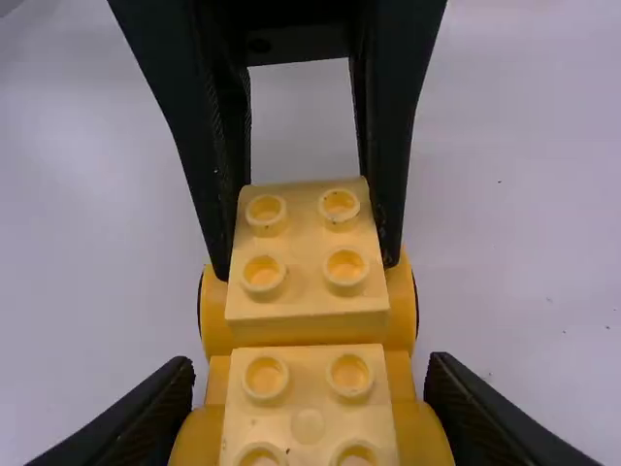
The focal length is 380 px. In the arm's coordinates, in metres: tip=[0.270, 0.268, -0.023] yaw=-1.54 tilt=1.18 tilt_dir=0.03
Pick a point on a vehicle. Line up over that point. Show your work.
Vehicle: at (308, 396)
Where the gripper would land: (314, 377)
Offset right in the picture ~ 0.000 m
Offset up in the picture ~ -0.013 m
Picture right, in the arm's axes = (cos(yaw), sin(yaw)) = (cos(-1.54), sin(-1.54)) = (0.031, -1.000)
Picture up, in the arm's axes = (-sin(yaw), cos(yaw)) = (1.000, 0.031)
Move = offset right * picture right + offset up * picture up = 0.000 * (0.031, -1.000) + (-0.013) * (1.000, 0.031) = (-0.013, 0.000) m
Goal = tip + move = (0.270, 0.268) + (-0.013, 0.000) = (0.257, 0.268) m
Length of the move = sqrt((-0.013)**2 + 0.000**2) = 0.013 m
Lined up already (within 0.02 m)? 0.013 < 0.02, so yes
